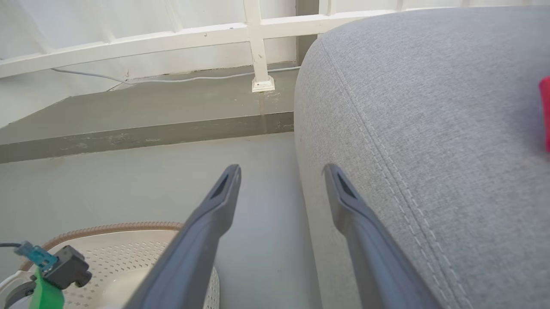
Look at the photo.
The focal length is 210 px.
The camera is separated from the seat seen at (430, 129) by 13.5 cm.
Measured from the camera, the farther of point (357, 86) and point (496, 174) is point (357, 86).
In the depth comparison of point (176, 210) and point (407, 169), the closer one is point (407, 169).
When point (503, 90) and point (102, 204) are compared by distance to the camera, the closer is point (503, 90).
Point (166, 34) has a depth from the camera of 53.4 cm.
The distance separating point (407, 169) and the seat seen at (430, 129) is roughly 3.3 cm.
